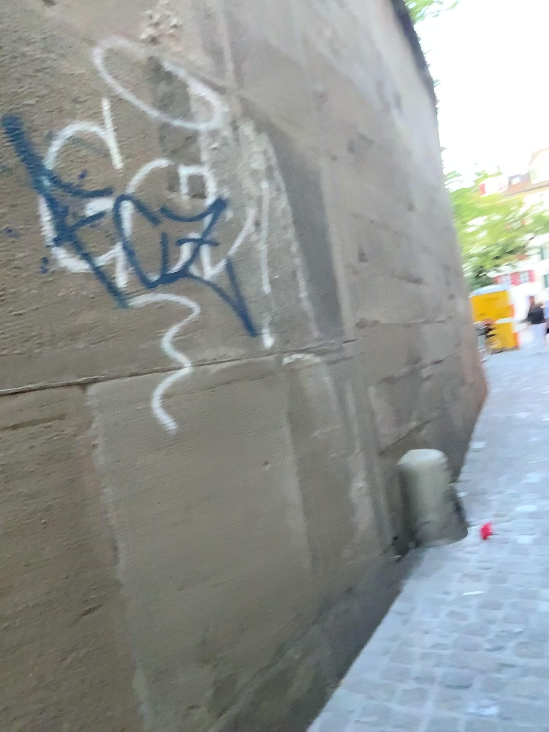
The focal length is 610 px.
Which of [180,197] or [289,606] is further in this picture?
[289,606]

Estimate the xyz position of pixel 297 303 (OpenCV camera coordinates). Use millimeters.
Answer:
(90, -205, 2279)

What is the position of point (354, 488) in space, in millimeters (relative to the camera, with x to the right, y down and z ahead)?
(338, 544, 2535)

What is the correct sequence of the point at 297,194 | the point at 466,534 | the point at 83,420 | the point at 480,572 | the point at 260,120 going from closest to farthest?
1. the point at 83,420
2. the point at 260,120
3. the point at 297,194
4. the point at 480,572
5. the point at 466,534

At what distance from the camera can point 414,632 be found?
231 centimetres

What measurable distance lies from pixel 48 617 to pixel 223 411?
76cm

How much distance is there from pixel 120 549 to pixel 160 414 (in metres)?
0.34

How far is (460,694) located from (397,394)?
1.78 m

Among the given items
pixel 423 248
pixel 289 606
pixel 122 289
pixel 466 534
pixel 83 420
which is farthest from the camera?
pixel 423 248

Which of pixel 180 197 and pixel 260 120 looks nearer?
pixel 180 197

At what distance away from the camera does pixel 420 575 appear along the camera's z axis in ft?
9.14

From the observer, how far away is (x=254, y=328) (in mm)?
1992

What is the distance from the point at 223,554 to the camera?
68.1 inches

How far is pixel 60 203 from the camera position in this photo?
4.45ft

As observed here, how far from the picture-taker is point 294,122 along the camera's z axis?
2.52 metres

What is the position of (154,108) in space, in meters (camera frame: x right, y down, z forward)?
(-0.35, -0.73, 1.79)

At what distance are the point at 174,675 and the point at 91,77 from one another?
147 centimetres

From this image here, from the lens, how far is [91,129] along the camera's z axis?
58.5 inches

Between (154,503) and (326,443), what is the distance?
36.7 inches

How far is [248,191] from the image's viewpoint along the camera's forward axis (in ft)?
6.86

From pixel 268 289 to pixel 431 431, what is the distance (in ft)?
6.63

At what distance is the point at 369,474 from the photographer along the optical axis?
260 centimetres

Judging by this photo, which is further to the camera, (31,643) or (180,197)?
(180,197)
